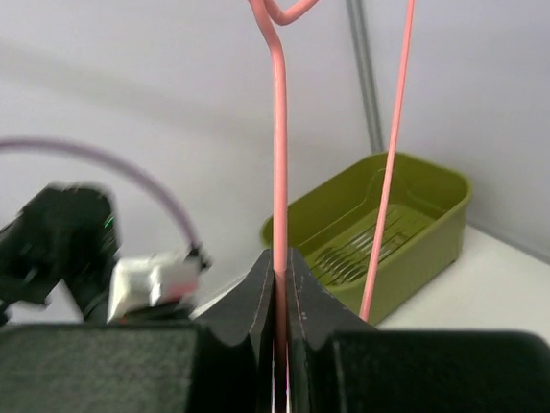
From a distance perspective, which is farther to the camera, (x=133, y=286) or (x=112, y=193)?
(x=112, y=193)

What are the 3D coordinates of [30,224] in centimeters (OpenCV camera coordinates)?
(-20.7, 1.5, 31.8)

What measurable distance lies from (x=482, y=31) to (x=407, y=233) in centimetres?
42.3

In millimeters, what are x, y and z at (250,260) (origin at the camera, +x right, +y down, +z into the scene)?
(-65, 141, 975)

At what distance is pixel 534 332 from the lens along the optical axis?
1.970 ft

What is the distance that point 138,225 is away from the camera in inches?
31.32

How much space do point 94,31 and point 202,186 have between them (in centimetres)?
34.9

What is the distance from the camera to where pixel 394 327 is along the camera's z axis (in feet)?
2.26

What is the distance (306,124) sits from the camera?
90.3cm

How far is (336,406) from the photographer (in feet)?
0.11

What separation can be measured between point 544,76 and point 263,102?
51.5cm

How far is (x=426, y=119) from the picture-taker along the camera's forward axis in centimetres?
84.0

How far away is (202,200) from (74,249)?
21.08 inches

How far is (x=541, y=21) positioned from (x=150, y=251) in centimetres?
81.8

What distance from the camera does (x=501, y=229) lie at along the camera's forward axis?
2.607 feet

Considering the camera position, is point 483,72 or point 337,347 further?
point 483,72

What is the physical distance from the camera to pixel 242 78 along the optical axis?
0.78 meters

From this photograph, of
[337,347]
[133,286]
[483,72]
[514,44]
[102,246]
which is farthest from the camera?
[483,72]

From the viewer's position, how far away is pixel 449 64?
718 mm

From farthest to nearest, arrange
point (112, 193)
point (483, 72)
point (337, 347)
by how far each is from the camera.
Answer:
point (112, 193), point (483, 72), point (337, 347)

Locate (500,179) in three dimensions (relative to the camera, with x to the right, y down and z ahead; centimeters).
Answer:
(45.4, -5.5, 73.9)

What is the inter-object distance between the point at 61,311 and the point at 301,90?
0.71 meters

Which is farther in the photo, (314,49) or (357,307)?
(314,49)
